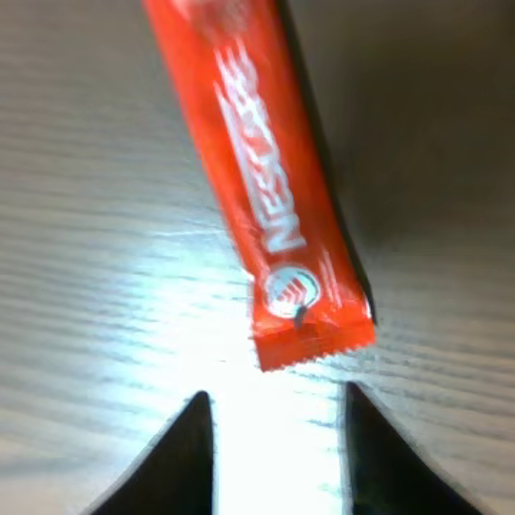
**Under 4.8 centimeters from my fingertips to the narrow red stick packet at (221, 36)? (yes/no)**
No

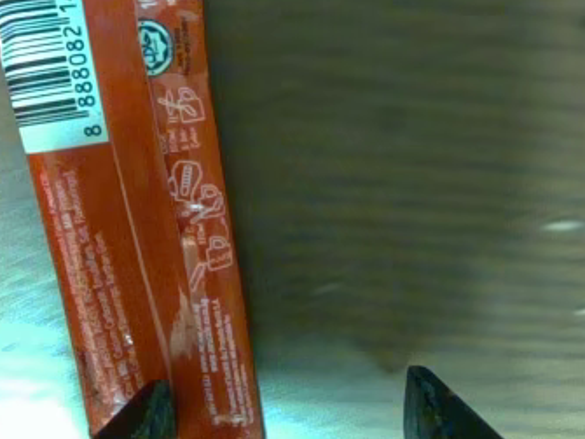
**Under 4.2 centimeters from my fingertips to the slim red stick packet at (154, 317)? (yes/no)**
Yes

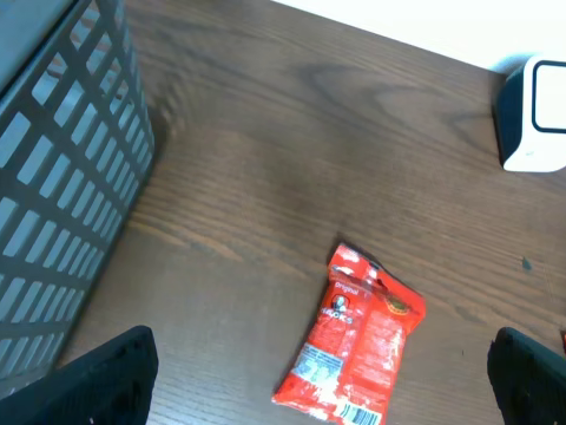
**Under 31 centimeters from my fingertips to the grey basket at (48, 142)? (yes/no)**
Yes

